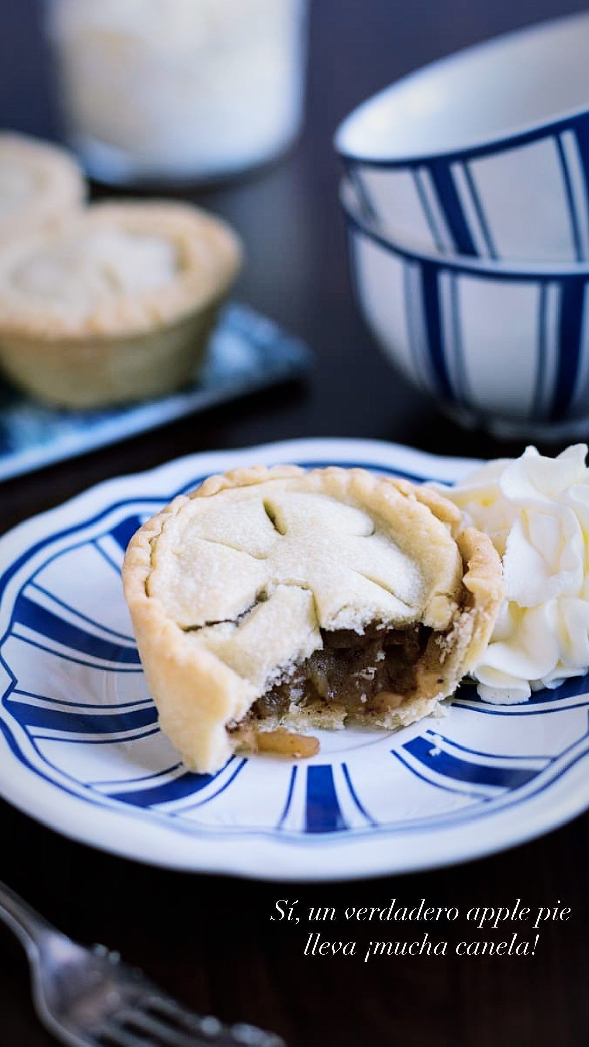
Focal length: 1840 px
Query: What depth does the camera see the spot at <545, 304> at?
A) 50.1cm
B) 31.0cm
Result: A
Query: Is the mini apple pie near <306, 607> in excess of 20cm from the lens?
A) Yes
B) No
Result: A
Query: Which one is more distant from the lens: the spot at <424, 313> or the spot at <18, 575>?
A) the spot at <424, 313>
B) the spot at <18, 575>
Result: A
Query: Checking: how far is the spot at <456, 836> from the mini apple pie near <306, 607>?
A) 13.5cm
B) 47.5cm
C) 25.4cm
D) 7.2cm
Result: D
